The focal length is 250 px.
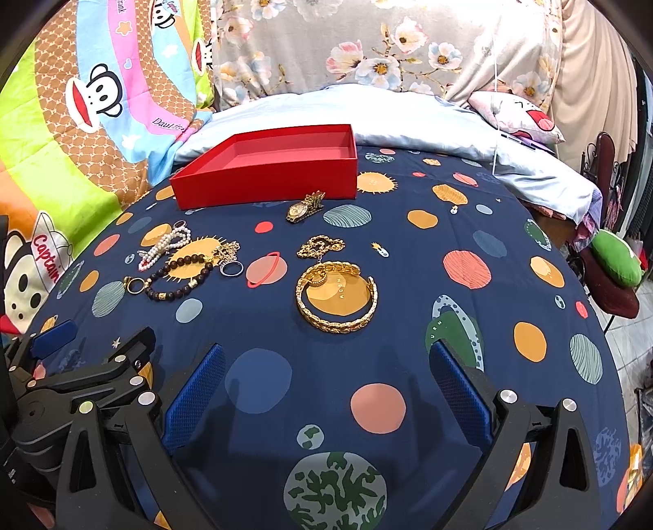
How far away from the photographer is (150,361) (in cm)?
14.1

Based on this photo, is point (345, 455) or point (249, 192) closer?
point (345, 455)

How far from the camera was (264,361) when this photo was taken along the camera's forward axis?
0.15 metres

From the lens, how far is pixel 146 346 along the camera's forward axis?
129 mm

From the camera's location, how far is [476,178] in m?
0.36

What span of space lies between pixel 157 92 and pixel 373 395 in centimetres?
93.3

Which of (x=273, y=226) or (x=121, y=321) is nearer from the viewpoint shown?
(x=121, y=321)

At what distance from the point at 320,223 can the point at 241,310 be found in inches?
4.81

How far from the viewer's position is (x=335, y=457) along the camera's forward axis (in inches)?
4.11

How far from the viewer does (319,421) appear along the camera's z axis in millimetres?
119

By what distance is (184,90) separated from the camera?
583 millimetres

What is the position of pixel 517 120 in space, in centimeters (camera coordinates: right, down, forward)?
(74.6, -60.6, 64.1)

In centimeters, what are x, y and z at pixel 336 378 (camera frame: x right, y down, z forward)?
(0.5, 6.0, 13.8)

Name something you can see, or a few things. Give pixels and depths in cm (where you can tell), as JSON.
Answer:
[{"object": "light-blue blanket", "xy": [367, 118], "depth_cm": 55.4}, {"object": "wide gold chain bracelet", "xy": [337, 300]}, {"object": "green cushion", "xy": [616, 259]}]

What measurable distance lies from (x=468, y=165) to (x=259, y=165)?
0.40 metres

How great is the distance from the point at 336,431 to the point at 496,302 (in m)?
0.15

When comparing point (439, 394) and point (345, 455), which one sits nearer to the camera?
point (345, 455)

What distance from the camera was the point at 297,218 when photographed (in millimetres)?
252
